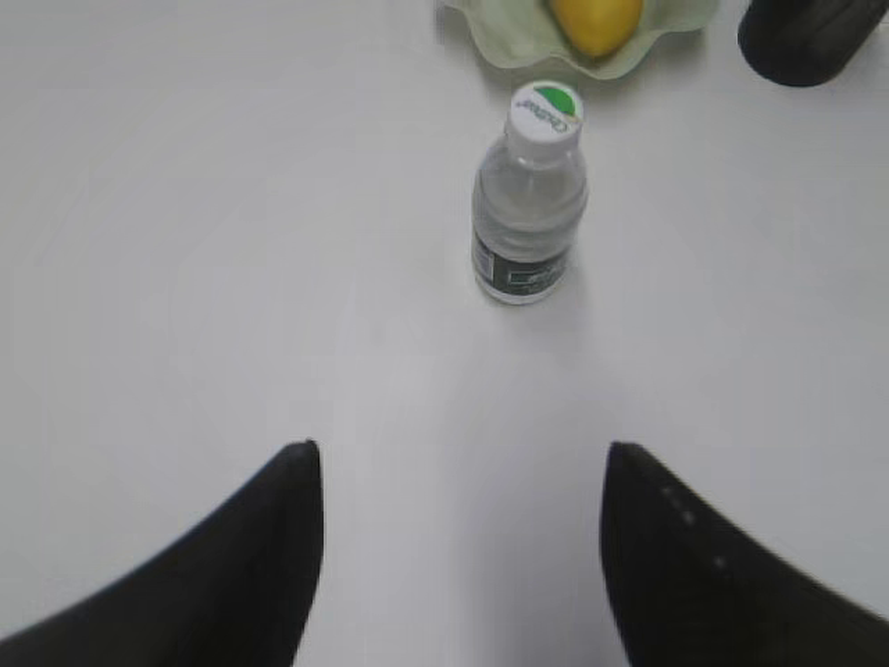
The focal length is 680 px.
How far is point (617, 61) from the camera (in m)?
0.444
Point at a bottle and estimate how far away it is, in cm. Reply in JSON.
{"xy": [528, 214], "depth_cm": 32.7}
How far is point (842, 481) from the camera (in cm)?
39.4
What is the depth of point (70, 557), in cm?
40.0
